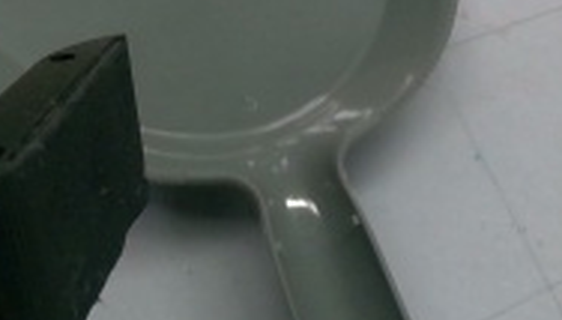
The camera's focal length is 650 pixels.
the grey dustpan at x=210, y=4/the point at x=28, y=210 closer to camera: point at x=28, y=210
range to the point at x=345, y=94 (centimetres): 22.5
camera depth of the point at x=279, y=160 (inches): 8.5
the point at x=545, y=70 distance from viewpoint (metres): 0.233
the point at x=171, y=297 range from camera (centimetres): 20.0
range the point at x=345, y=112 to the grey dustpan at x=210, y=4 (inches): 2.4
